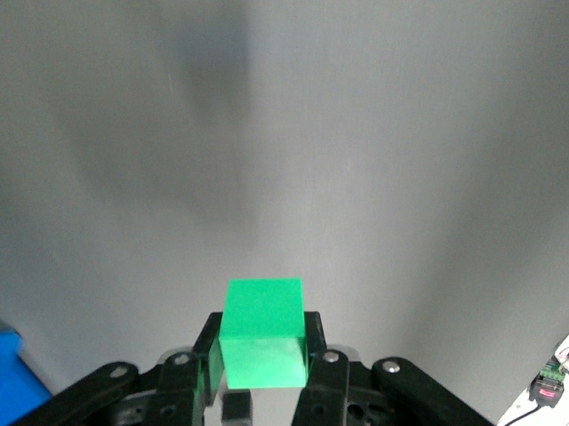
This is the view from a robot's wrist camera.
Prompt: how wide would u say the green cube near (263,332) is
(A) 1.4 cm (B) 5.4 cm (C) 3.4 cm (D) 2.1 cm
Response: C

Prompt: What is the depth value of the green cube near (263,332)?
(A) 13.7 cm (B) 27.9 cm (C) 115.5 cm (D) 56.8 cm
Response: A

